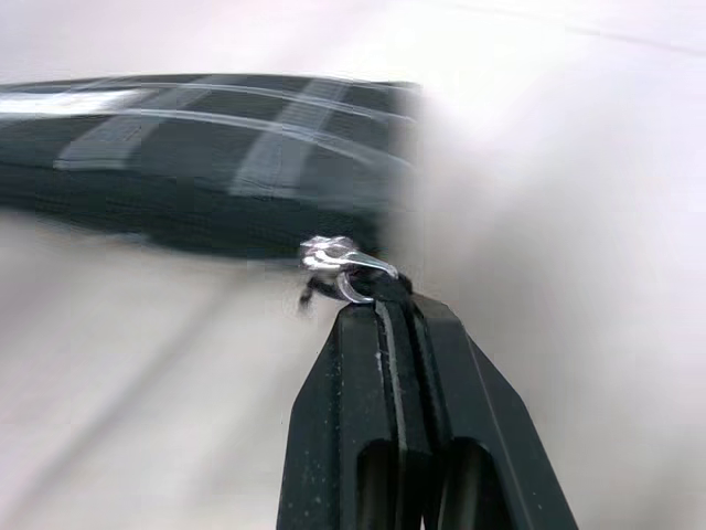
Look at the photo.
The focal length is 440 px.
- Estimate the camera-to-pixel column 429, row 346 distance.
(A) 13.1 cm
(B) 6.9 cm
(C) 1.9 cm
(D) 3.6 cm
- (B)
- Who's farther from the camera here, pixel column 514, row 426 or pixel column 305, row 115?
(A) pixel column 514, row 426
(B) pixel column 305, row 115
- (B)
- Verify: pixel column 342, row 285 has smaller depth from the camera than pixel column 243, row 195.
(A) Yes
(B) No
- (A)
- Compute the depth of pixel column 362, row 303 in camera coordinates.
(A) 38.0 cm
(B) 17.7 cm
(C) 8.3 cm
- (C)
